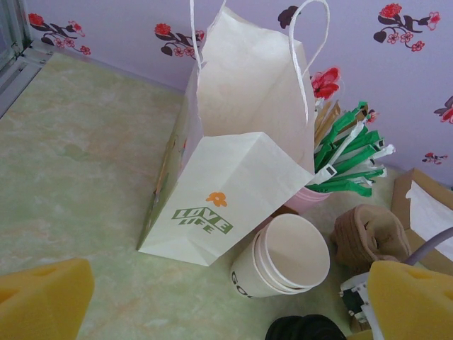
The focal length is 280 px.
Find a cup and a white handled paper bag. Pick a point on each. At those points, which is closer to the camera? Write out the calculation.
Cup: pixel (293, 247), depth ≈ 38.0 cm
White handled paper bag: pixel (238, 159), depth ≈ 24.5 cm
Comparison: 24.5 < 38.0
Answer: white handled paper bag
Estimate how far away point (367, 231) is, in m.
0.505
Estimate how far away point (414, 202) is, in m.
0.654
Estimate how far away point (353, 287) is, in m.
0.281
